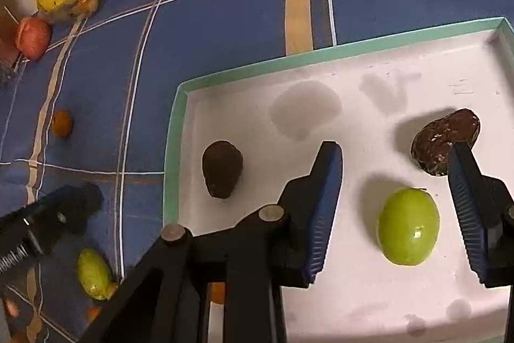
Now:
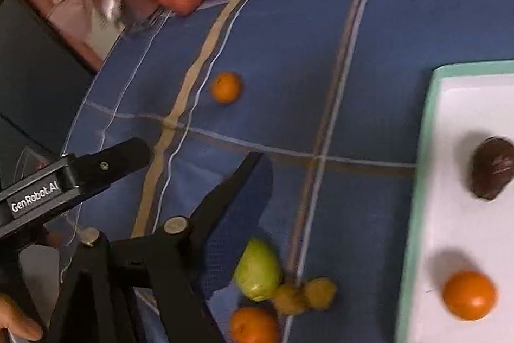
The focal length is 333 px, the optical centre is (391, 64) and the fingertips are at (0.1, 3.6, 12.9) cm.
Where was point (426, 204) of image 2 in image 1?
[181, 205]
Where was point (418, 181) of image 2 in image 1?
[165, 188]
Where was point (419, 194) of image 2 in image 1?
[167, 198]
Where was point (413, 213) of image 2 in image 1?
[163, 216]
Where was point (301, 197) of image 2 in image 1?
[113, 209]
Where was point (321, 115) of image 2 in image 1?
[120, 138]
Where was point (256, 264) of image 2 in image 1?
[89, 269]
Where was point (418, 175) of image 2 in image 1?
[165, 182]
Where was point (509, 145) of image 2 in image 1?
[233, 147]
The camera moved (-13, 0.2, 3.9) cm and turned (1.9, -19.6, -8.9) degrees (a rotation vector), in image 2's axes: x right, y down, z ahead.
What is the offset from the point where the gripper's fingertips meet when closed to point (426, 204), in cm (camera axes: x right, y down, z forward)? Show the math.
In image 1: (181, 205)
Lens distortion: too large to triangulate
Depth by eye ≈ 21.8 cm
Right of the camera ≈ 2.4 cm
Down from the camera ≈ 9.8 cm
From the fingertips = (right, down, depth) - fingertips = (2.4, 9.8, 21.8) - (0.1, 3.6, 12.9) = (2.3, 6.2, 8.9) cm
Between the fingers? no
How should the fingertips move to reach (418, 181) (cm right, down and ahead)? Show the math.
In image 1: (165, 188)
Lens distortion: too large to triangulate
Depth by eye ≈ 21.1 cm
Right of the camera ≈ 1.8 cm
Down from the camera ≈ 7.7 cm
From the fingertips = (right, down, depth) - fingertips = (1.8, 7.7, 21.1) - (0.1, 3.6, 12.9) = (1.7, 4.1, 8.2) cm
Between the fingers? no
